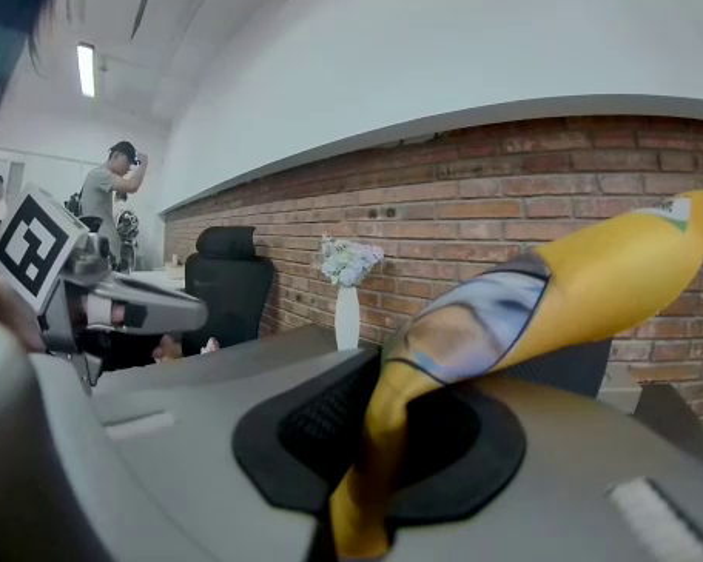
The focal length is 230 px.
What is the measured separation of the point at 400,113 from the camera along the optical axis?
1.655 feet

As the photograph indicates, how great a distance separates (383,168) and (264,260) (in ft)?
2.450

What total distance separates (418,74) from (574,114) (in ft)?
1.363

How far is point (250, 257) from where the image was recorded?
116.2cm

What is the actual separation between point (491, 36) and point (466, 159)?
0.342m

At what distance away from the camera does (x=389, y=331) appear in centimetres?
77.6

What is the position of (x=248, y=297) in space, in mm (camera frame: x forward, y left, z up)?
(1124, 498, -91)

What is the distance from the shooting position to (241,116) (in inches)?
43.67

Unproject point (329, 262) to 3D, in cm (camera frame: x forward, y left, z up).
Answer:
(65.0, 6.3, 5.1)

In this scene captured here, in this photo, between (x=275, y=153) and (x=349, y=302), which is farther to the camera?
(x=275, y=153)

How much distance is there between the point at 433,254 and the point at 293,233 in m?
0.674

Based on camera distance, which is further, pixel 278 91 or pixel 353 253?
pixel 278 91

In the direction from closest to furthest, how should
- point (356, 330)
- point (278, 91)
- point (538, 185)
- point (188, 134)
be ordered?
1. point (538, 185)
2. point (356, 330)
3. point (278, 91)
4. point (188, 134)

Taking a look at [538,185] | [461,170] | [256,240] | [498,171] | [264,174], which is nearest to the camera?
[538,185]

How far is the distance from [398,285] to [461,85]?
23.52 inches

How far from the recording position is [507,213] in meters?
0.495

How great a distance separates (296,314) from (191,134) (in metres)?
2.224

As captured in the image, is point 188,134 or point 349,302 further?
point 188,134

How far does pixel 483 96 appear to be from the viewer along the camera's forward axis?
1.188ft

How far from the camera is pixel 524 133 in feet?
1.384

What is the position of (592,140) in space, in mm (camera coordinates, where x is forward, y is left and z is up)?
(315, -585, 321)

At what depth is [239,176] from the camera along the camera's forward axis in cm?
116.1

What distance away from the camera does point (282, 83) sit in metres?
0.836
